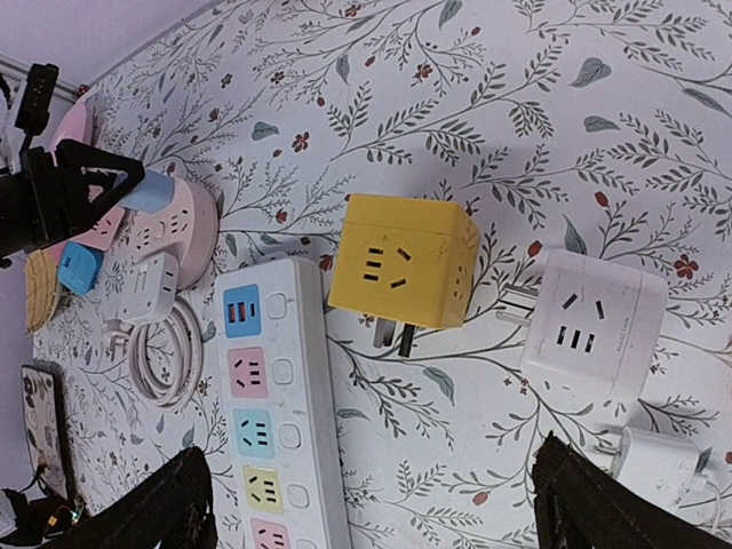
Operator: If I'm facing the camera, should I look to my left or right of the plug at (596, 317) to find the yellow cube adapter at (407, 252)?
Robot: right
Operator: Sweeping the plug at (596, 317) closer to the yellow cube adapter at (407, 252): fingers go on which side of the plug at (596, 317), right or left, in the camera view?
Robot: right
